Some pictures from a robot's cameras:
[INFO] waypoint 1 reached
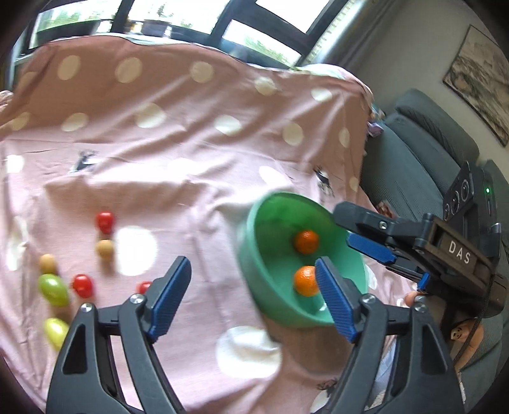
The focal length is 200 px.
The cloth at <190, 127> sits 15.5 in from the camera.
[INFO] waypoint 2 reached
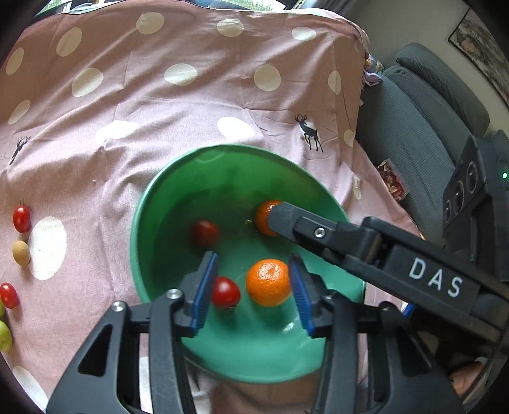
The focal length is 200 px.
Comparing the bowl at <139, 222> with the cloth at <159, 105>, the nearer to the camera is the bowl.
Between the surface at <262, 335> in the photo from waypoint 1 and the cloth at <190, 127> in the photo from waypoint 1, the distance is 16.1 in.
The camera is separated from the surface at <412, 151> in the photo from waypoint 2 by 18.2 in.
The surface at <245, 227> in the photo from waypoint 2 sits 8.9 in from the camera.
